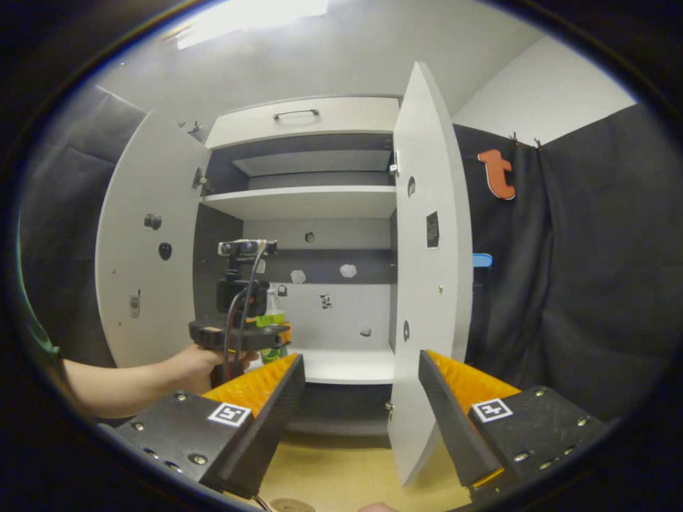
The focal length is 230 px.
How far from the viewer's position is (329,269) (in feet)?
2.389

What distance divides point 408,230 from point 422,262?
10.2 centimetres

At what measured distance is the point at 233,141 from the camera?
0.459 m

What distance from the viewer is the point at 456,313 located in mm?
170

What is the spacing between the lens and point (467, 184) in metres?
0.784

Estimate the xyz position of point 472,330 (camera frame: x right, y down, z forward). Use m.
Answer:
(0.547, 0.355, 0.797)

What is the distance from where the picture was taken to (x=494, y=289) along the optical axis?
781 millimetres

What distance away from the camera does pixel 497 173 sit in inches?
30.47

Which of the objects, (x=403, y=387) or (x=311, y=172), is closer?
(x=403, y=387)

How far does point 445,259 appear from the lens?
0.659ft

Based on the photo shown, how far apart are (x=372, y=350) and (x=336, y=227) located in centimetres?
45.6

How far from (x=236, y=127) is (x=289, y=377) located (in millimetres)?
630

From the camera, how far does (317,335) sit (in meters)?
0.716

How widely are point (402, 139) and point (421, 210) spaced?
7.84 inches

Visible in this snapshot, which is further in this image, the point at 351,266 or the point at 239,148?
the point at 351,266

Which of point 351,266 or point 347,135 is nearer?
point 347,135

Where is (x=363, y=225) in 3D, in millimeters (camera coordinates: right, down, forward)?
(69, -113, 722)

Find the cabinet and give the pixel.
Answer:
(301, 203)
